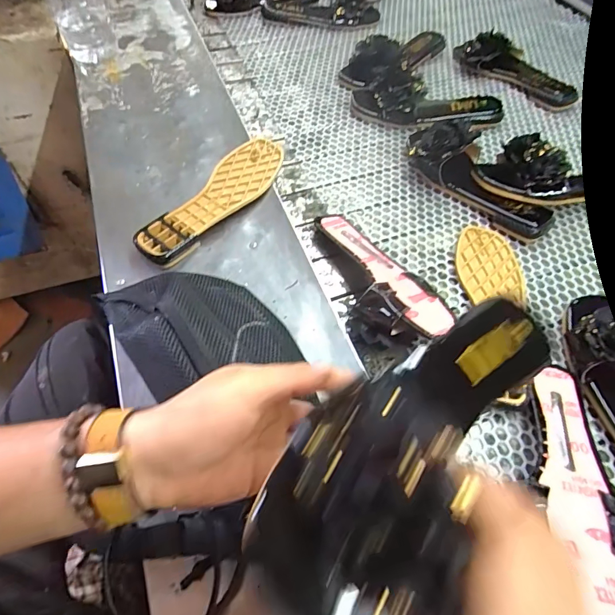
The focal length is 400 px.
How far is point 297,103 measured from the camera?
72.8 centimetres

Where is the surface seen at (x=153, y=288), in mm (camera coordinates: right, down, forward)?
(-172, -21, 447)

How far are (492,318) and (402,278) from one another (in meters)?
0.211

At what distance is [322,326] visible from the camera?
453 millimetres

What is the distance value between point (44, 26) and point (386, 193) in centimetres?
80.7

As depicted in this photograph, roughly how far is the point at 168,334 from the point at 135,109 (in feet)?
1.648

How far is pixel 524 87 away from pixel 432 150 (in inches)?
12.99

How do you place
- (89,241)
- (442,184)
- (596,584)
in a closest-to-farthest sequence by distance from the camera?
1. (596,584)
2. (442,184)
3. (89,241)

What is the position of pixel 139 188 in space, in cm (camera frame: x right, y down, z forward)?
(-24.2, -17.1, 57.9)

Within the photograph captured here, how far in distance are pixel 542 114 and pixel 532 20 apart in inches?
14.74

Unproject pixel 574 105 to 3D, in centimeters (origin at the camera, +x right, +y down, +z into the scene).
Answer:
(47.4, -35.8, 71.2)

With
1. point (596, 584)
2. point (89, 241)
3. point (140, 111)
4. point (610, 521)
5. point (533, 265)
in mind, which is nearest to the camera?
point (596, 584)

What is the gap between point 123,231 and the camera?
536 mm

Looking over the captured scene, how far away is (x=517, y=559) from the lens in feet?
0.565

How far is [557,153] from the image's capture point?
0.549 meters

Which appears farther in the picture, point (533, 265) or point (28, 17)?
point (28, 17)

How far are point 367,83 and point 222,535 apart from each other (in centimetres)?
73.1

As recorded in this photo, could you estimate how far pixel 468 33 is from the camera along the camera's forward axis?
0.882 m

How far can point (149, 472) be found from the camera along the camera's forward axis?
0.241 m

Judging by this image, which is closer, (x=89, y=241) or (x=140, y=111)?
(x=140, y=111)

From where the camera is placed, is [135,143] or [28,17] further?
[28,17]

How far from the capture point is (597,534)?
32.7cm

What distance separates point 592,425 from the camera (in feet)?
1.404
